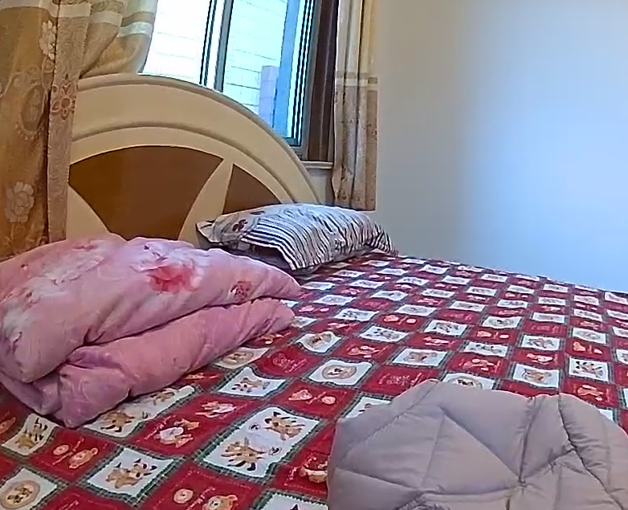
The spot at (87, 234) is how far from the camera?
1.1 meters
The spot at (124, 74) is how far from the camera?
1.1 meters
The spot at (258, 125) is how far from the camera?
1.6 meters
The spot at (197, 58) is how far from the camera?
1.6 meters
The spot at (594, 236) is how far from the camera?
2.1 meters
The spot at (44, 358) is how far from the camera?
0.6 meters
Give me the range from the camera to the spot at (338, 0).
2.0 meters
